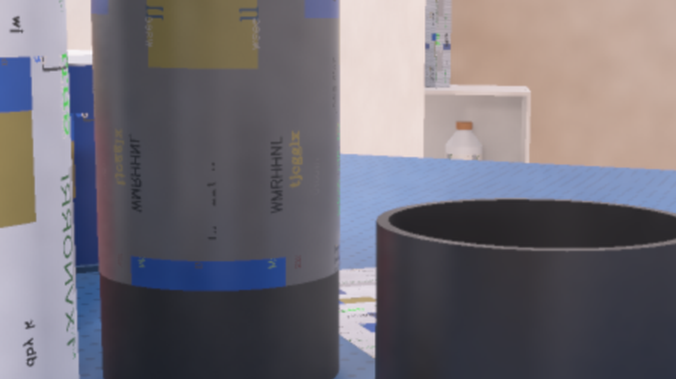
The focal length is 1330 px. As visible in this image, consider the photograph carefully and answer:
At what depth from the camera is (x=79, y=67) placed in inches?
26.49

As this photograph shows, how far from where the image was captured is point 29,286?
0.296m

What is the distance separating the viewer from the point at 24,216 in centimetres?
29.4

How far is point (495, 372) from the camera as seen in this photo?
0.303m

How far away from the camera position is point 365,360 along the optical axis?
1.706 feet

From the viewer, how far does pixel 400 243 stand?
318mm

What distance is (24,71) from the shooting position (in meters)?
0.291

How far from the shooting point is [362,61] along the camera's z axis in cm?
172.9
